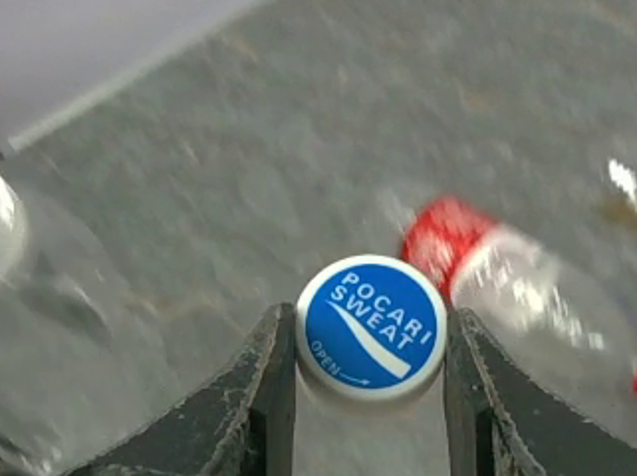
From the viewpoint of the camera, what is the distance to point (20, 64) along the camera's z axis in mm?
784

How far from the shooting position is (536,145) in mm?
590

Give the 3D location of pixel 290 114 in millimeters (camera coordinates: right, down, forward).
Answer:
(-23, -108, 681)

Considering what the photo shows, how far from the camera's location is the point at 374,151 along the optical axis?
631 millimetres

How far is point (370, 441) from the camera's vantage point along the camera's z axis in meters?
0.09

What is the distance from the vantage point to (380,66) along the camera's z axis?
2.252 ft

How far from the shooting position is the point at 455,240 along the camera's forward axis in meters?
0.49

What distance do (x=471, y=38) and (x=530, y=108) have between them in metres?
0.10

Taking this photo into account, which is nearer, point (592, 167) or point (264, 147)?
point (592, 167)

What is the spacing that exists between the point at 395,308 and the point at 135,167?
22.88 inches

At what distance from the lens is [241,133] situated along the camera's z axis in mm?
682

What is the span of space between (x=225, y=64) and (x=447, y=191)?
27.4 centimetres

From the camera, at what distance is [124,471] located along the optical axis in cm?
7.3

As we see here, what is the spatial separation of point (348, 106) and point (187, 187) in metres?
0.15

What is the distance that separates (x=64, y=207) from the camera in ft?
2.26

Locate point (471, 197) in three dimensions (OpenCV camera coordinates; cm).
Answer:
(11.6, -3.1, 57.9)

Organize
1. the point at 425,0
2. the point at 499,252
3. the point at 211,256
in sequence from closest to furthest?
the point at 499,252 → the point at 211,256 → the point at 425,0

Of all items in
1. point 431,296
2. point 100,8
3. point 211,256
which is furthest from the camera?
point 100,8

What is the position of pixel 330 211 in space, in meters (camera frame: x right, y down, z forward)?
(0.010, -0.021, 0.608)

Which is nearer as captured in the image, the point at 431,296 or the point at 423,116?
the point at 431,296

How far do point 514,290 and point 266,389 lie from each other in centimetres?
38.5

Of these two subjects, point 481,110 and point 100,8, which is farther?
point 100,8

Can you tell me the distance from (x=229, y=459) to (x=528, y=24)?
0.65m
